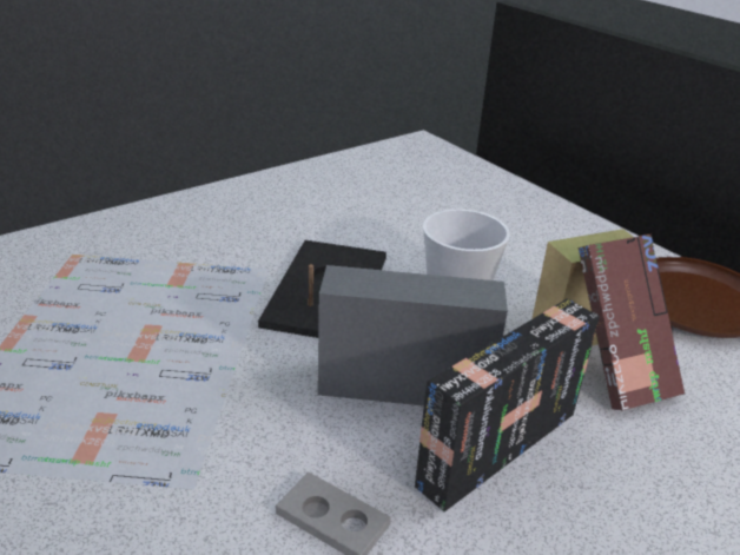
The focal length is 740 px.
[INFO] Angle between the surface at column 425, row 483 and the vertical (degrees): 0°
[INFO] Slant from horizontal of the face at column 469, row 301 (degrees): 1°
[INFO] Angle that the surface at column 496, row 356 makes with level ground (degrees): 0°
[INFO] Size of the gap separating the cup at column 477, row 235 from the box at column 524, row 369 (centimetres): 11.4 centimetres
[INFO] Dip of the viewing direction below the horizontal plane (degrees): 33°
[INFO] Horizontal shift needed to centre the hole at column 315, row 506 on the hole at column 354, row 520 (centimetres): 2.8 centimetres
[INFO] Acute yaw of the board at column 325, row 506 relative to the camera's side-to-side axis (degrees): 32°
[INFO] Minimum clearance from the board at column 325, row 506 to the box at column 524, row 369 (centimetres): 3.6 centimetres
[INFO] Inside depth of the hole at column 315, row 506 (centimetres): 0.6 centimetres
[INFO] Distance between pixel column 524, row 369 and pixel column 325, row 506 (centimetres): 16.7 centimetres
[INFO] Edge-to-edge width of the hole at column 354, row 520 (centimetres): 1.8 centimetres
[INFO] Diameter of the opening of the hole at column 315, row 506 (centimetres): 1.9 centimetres
